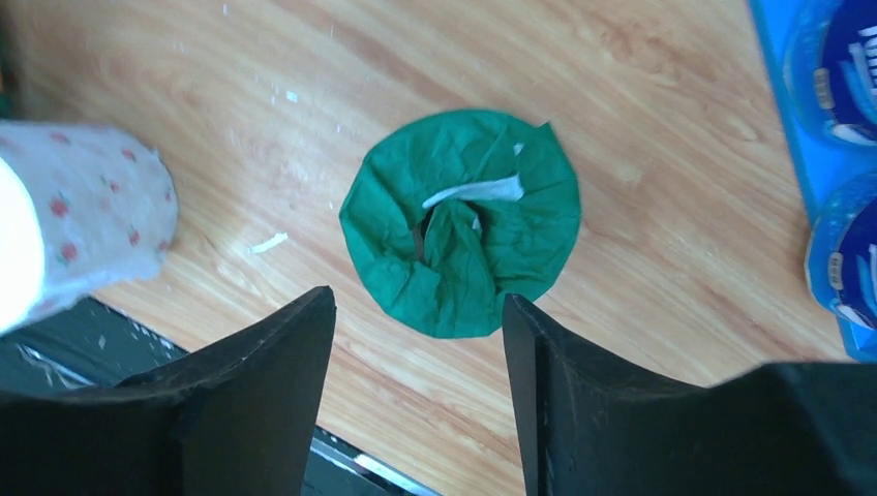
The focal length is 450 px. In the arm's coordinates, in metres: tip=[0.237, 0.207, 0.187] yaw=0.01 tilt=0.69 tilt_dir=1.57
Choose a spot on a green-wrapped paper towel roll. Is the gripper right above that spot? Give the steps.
Green-wrapped paper towel roll: at (461, 211)
Where the gripper would land: (421, 265)
Error right in the image: about 0.018 m
Error up in the image: about 0.023 m
Image right, in the arm's axes = (cos(yaw), sin(yaw)) = (cos(0.01), sin(0.01)) = (1.000, 0.010)
Image up, in the arm's axes = (-sin(yaw), cos(yaw)) = (-0.010, 1.000)
Move = error right * image right + error up * image up = 0.018 * (1.000, 0.010) + 0.023 * (-0.010, 1.000) = (0.018, 0.023) m
New position = tip + move = (0.237, 0.207) + (0.018, 0.023) = (0.255, 0.230) m
Distance to move = sqrt(0.018^2 + 0.023^2) = 0.029 m
Lined up (within 0.02 m)? 0.029 >= 0.02, so no
